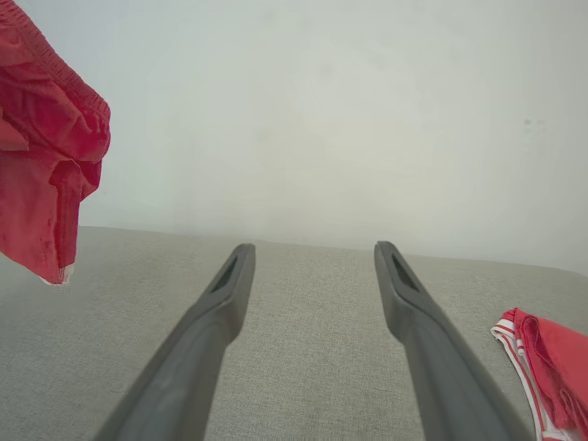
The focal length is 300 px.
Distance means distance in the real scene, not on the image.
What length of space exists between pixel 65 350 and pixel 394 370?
0.343 meters

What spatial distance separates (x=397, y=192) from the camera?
0.585 m

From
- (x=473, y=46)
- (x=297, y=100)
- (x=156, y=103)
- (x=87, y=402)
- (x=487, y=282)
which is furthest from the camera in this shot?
(x=156, y=103)

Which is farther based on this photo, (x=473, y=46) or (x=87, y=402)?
(x=473, y=46)

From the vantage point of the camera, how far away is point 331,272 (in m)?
0.427

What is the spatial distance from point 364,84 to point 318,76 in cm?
8.4

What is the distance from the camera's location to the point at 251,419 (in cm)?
24.2

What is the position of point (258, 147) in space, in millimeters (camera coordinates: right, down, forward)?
(-71, -147, 634)

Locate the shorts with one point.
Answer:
[25, 165]

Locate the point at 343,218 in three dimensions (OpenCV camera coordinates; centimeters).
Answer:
(10.7, -0.4, 63.8)

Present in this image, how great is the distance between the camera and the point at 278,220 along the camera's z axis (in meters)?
0.684

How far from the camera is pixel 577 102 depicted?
446 mm

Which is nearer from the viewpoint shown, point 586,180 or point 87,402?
point 87,402

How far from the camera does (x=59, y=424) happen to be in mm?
256

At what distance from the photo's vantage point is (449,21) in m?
0.465

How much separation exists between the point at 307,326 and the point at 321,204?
1.157 ft

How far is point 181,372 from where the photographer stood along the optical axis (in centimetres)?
6.4

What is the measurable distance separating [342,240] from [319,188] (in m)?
0.126
